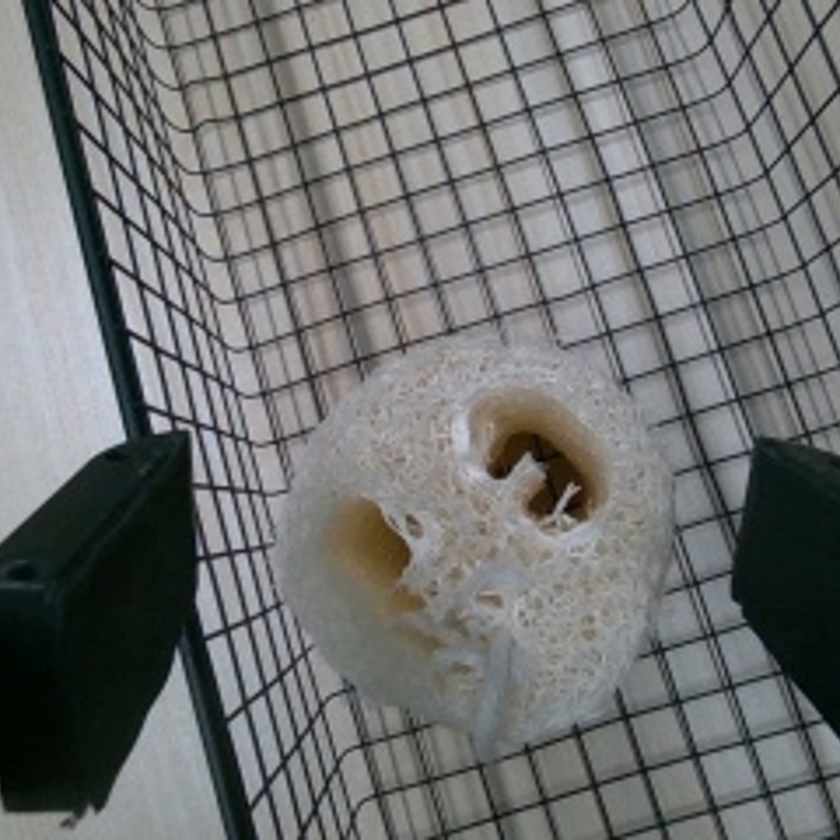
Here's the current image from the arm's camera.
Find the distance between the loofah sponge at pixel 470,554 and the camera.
The range from the camera to the loofah sponge at pixel 470,554 is 11.3 cm.
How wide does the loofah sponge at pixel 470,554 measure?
The width across the loofah sponge at pixel 470,554 works out to 5.8 cm.
